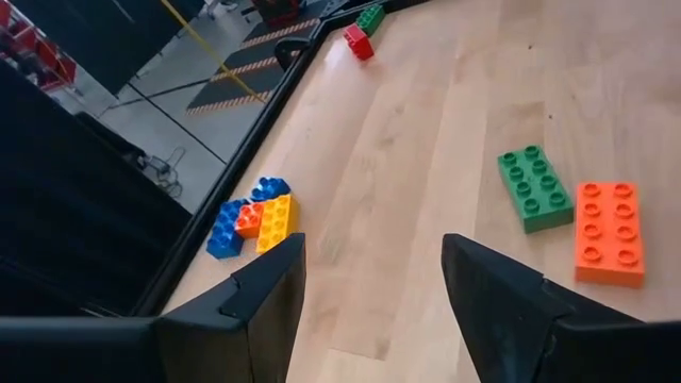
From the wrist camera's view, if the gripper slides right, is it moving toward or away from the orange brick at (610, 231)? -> Toward
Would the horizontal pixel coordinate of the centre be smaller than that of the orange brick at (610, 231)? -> Yes
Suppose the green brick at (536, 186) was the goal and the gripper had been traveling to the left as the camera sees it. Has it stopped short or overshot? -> Overshot
